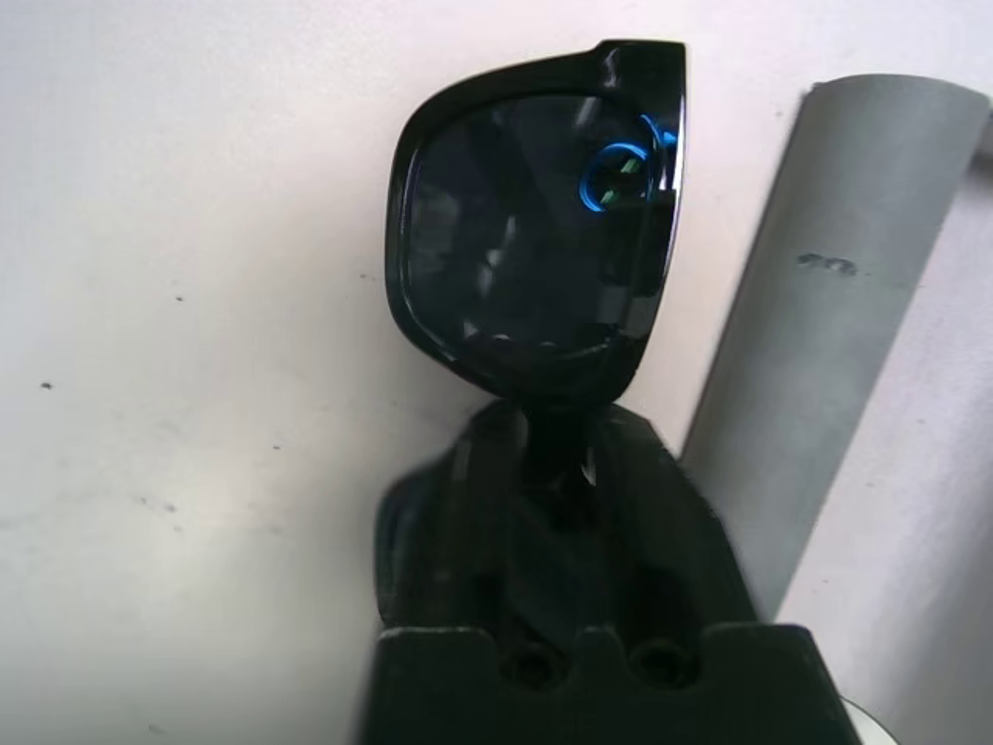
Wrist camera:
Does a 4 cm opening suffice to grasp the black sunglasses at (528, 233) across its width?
No
